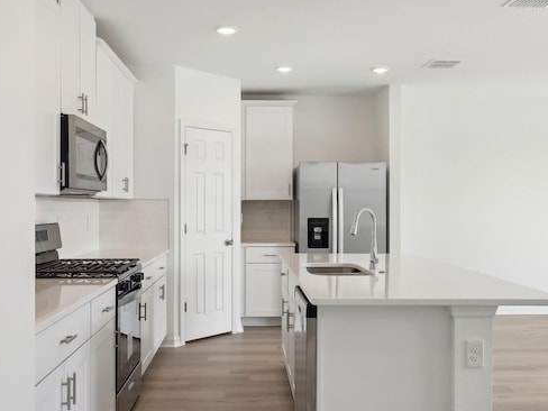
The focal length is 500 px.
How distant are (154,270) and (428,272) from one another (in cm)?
199

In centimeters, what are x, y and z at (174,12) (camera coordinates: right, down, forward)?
(-65, -125, 325)

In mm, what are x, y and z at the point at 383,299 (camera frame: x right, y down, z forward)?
(433, 371, 1972)

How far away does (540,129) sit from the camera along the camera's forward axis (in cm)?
580

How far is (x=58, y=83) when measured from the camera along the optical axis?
2590 mm

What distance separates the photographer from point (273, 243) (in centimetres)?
525

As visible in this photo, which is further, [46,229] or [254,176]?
[254,176]

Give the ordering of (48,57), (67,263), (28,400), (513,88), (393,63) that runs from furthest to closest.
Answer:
(513,88), (393,63), (67,263), (48,57), (28,400)

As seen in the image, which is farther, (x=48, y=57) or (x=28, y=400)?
(x=48, y=57)

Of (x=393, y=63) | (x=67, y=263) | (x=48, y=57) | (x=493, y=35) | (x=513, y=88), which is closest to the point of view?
(x=48, y=57)

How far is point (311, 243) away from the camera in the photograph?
504cm

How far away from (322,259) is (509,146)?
135 inches

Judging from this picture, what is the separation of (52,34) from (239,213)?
2.75 meters

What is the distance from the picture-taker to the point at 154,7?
3.16 m

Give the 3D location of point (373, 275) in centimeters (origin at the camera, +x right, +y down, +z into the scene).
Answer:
(54, 38, 268)

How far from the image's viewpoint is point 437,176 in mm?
5699

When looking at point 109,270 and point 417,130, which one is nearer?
point 109,270

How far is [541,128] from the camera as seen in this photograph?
580 centimetres

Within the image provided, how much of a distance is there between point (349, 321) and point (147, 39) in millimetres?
2746

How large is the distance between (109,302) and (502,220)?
4829mm

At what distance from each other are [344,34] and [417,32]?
0.52 m

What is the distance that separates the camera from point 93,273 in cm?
255

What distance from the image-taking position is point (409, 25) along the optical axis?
3496 mm
